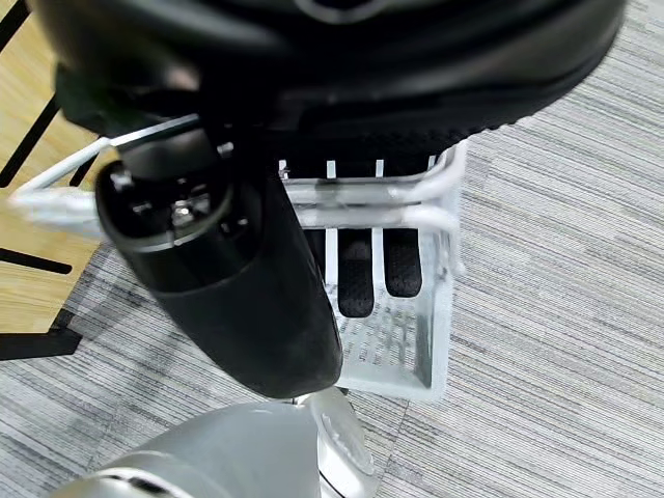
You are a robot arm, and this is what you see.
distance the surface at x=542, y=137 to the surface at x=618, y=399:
53 cm
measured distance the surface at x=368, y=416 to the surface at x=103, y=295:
55 cm
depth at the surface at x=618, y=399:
55 cm
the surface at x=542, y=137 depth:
67 cm
